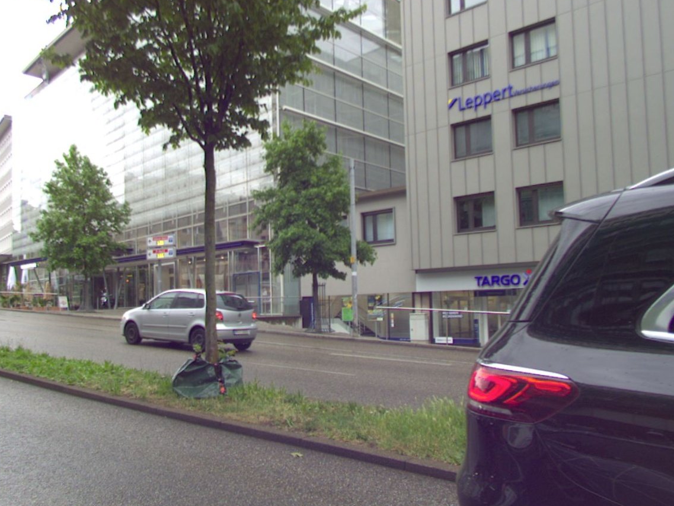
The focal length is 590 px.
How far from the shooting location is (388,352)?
15.9m

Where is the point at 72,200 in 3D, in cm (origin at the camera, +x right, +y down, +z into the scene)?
(-1441, -279, 3077)

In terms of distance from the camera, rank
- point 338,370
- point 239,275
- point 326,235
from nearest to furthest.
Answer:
point 338,370 < point 326,235 < point 239,275

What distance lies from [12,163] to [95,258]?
4347 cm

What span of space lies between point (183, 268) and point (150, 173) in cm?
747

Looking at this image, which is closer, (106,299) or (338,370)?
(338,370)

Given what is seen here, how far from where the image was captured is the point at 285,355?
45.2 ft

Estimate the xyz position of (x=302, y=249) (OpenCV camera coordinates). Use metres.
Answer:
(-1.20, -0.12, 20.18)

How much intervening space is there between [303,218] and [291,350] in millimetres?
6632

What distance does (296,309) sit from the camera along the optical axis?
31529mm

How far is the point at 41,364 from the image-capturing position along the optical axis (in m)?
8.66

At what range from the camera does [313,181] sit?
20.9m

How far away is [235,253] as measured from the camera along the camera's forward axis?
113 feet

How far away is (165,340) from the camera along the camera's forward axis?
1366 cm

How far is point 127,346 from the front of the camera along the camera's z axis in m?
14.4

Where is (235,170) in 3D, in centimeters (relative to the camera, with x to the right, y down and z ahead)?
(-592, -469, 3429)

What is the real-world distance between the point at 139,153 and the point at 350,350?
32265 mm

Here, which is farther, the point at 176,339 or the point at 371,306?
the point at 371,306

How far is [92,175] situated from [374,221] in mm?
16184

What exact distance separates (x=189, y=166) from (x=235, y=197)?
18.1ft

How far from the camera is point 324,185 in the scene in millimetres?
21253

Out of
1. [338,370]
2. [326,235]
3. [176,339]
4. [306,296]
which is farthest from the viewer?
[306,296]

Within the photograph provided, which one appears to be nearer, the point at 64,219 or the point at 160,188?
the point at 64,219
